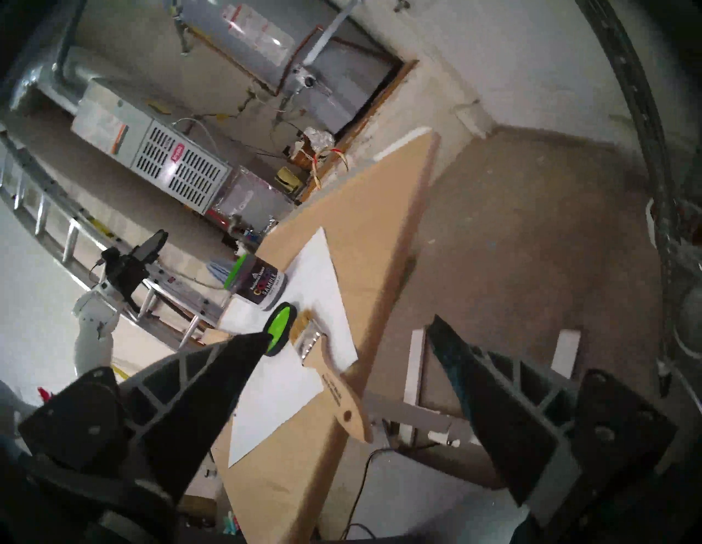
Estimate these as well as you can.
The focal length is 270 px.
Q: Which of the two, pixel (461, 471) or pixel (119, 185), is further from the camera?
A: pixel (119, 185)
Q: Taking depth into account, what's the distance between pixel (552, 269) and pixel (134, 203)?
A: 2.29 m
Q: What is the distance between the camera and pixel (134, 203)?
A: 1.60 m
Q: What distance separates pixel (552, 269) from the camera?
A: 0.83 m
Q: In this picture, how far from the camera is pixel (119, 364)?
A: 2.07 m
